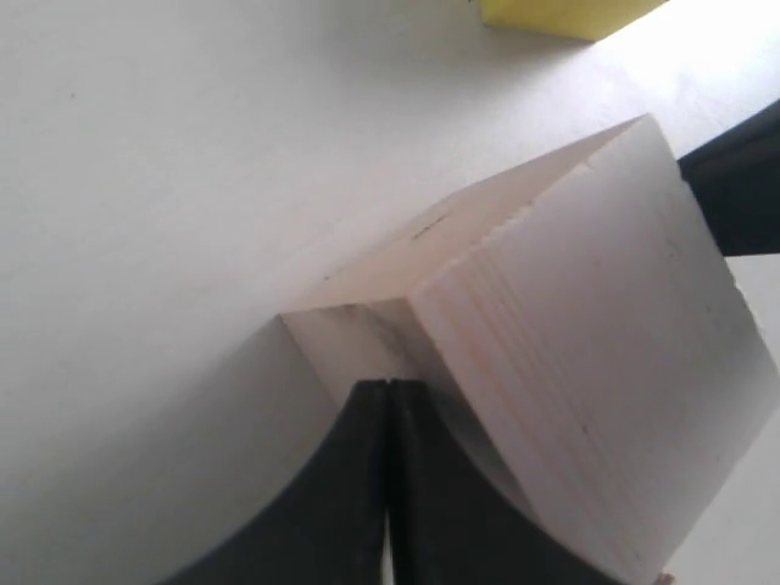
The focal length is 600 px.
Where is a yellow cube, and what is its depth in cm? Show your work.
Position in the image: (580, 18)
Opposite edges: (484, 20), (634, 20)
Span in pixels = 634 - 484 = 150 px
Real span ≈ 6.0 cm
Distance = focal length * real span / span in pixels = 600 * 6.0 / 150 = 24.0 cm
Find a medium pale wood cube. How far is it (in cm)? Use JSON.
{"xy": [564, 301], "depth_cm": 12.1}
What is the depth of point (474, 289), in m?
0.111
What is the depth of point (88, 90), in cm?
15.8
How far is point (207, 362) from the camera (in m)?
0.164
